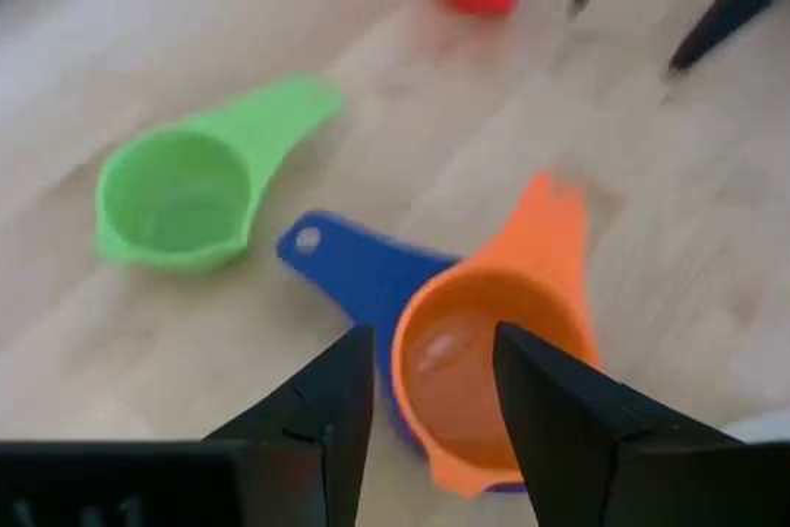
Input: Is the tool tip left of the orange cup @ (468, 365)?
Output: yes
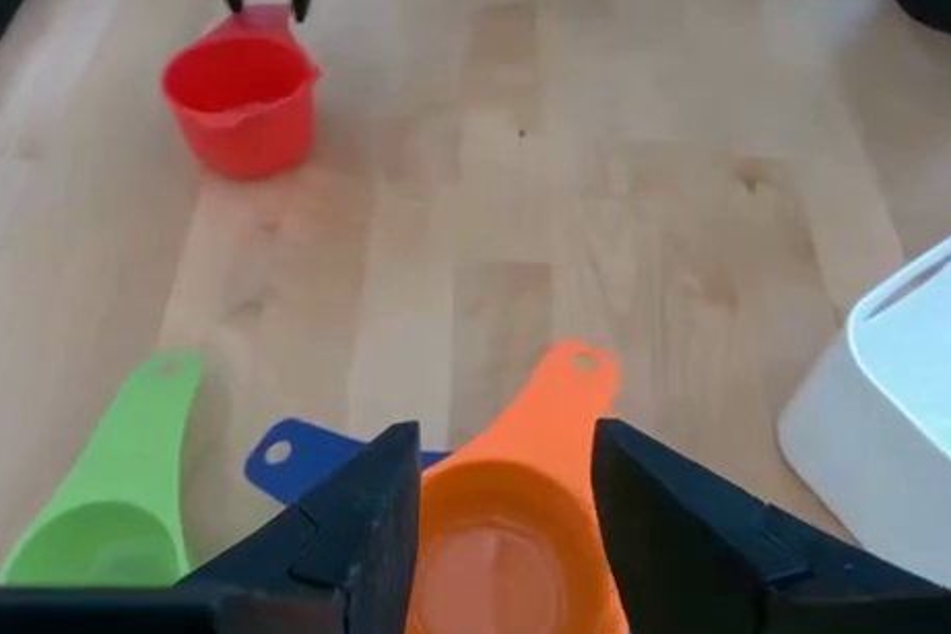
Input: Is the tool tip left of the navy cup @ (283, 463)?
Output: no
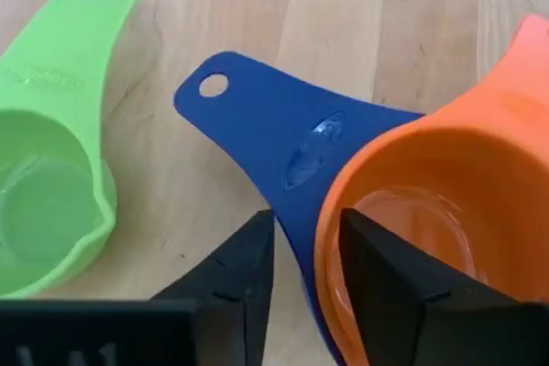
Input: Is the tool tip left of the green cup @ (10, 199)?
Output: no
